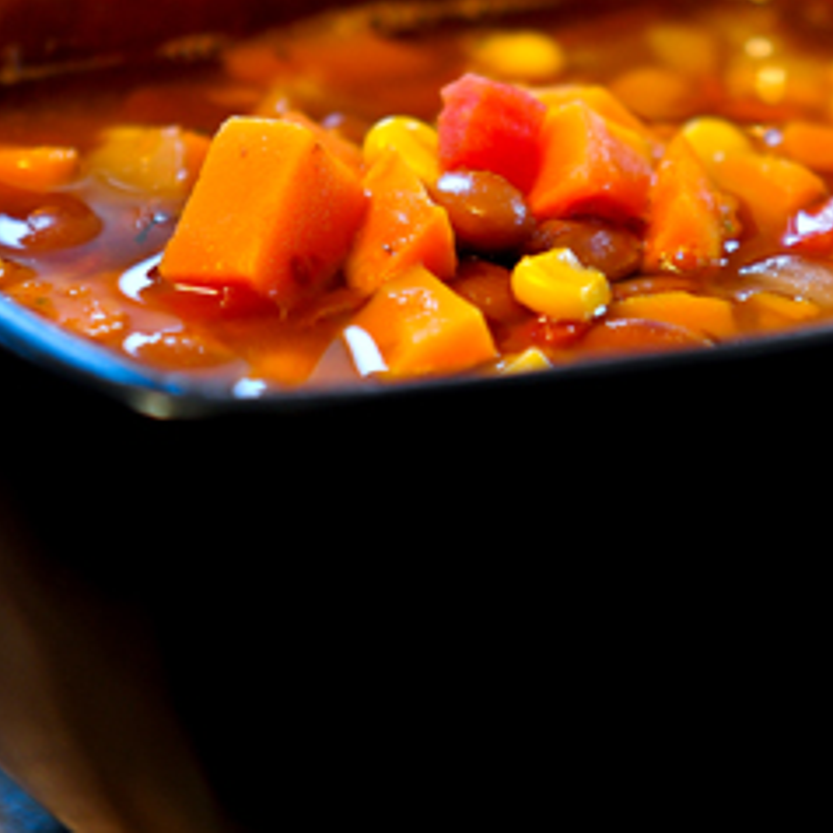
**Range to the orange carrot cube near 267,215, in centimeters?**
~28.2 centimetres

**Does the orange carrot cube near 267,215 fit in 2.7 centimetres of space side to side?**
Yep

